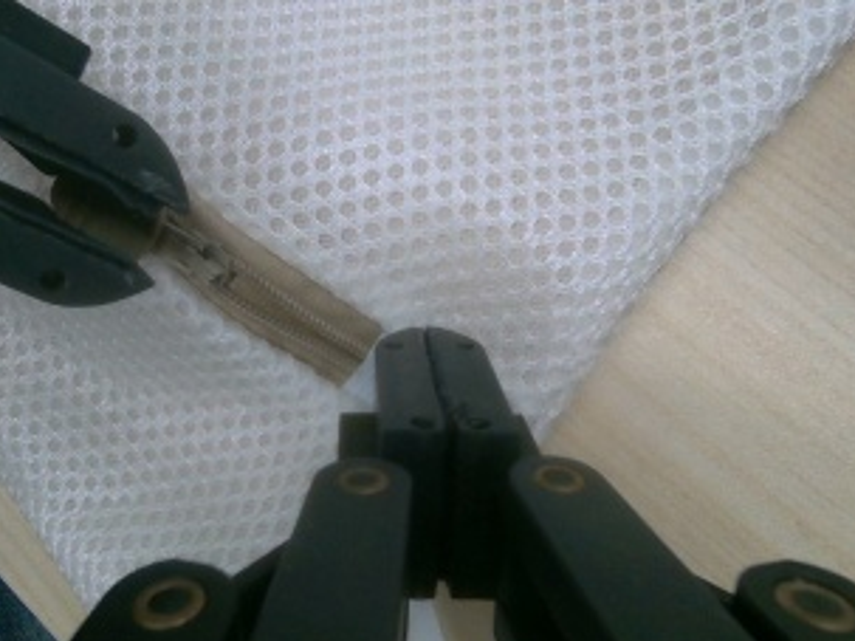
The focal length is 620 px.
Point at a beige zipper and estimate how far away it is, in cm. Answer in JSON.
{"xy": [263, 292], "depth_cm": 11.0}
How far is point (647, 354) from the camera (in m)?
0.11
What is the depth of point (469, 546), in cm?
6.8
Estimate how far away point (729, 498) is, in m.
0.10
